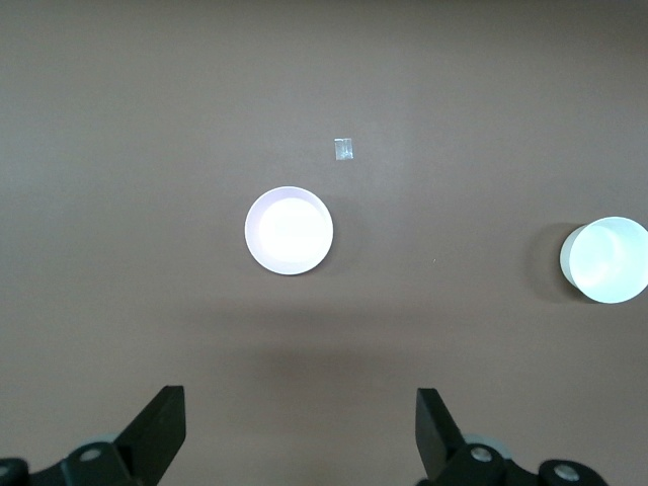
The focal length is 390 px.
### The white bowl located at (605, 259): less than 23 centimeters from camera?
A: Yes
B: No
B

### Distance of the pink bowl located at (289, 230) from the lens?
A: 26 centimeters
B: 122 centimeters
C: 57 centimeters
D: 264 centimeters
C

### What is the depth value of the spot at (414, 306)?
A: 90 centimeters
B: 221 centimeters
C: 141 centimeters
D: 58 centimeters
D

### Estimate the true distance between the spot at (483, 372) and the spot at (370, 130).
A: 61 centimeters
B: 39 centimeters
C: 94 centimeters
B

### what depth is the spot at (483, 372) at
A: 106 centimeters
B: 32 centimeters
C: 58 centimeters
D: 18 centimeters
C

